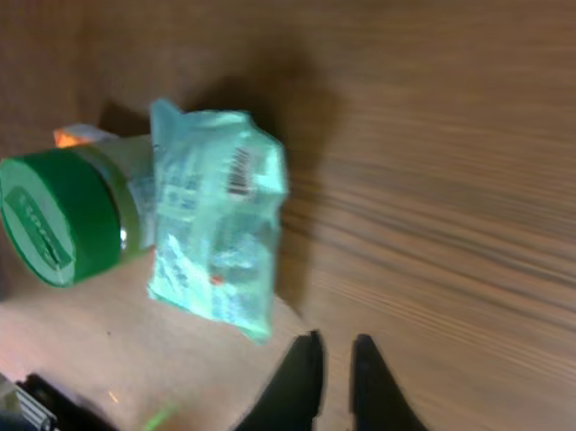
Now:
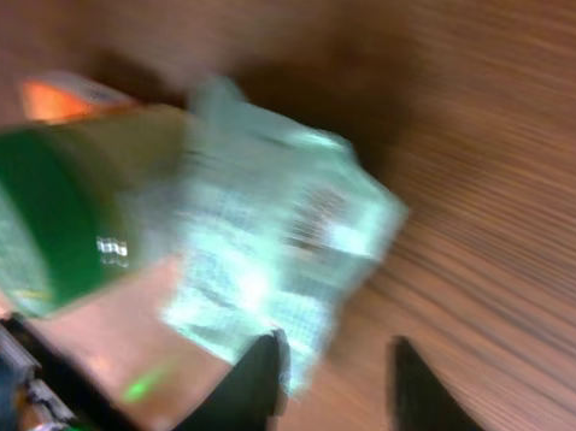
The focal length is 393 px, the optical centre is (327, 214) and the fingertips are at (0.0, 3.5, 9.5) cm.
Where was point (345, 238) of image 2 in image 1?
[261, 182]
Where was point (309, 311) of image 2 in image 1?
[252, 246]
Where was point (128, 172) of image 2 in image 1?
[127, 169]
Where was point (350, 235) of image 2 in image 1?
[263, 179]
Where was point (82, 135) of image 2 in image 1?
[96, 148]
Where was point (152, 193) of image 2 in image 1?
[141, 187]
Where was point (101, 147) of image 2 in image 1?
[107, 156]
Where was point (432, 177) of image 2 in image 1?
[317, 136]
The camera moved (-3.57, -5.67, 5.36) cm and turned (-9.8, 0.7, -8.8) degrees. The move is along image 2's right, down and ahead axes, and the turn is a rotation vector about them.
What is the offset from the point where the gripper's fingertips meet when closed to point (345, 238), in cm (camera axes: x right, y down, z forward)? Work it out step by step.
Same point in image 1: (261, 182)
Lens distortion: small
Without the rotation = (261, 182) rotated by (9.8, -0.7, 8.8) degrees = (265, 102)
Disparity in y = 102 - 238 = -136 px
Pixels from centre = 102 - 214 = -112 px
Depth = (focal length * move down - pixels from centre * move ahead) / disparity = (393 * (-5.67) - (-112) * 5.36) / (-136) = (-2228.31 - (-600.32)) / (-136) = -1627.99 / (-136) = 12.0 cm
Right of the camera = (x - centre x) * depth / focal length = (345 - 327) * 12.0 / 393 = 0.5 cm
Down from the camera = (y - centre y) * depth / focal length = (238 - 214) * 12.0 / 393 = 0.7 cm
Offset = (right, down, depth) - fingertips = (0.5, 0.7, 12.0) - (0.0, 3.5, 9.5) = (0.5, -2.8, 2.5) cm
Between the fingers? no
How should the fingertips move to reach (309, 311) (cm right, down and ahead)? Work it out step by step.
Same point in image 1: (252, 246)
Lens distortion: small
Without the rotation = (252, 246) rotated by (9.8, -0.7, 8.8) degrees = (248, 167)
Disparity in y = 167 - 311 = -144 px
Pixels from centre = 167 - 214 = -47 px
Depth = (focal length * move down - pixels from centre * move ahead) / disparity = (393 * (-5.67) - (-47) * 5.36) / (-144) = (-2228.31 - (-251.92)) / (-144) = -1976.39 / (-144) = 13.7 cm
Right of the camera = (x - centre x) * depth / focal length = (309 - 327) * 13.7 / 393 = -0.6 cm
Down from the camera = (y - centre y) * depth / focal length = (311 - 214) * 13.7 / 393 = 3.4 cm
Offset = (right, down, depth) - fingertips = (-0.6, 3.4, 13.7) - (0.0, 3.5, 9.5) = (-0.6, -0.1, 4.2) cm
Between the fingers? no
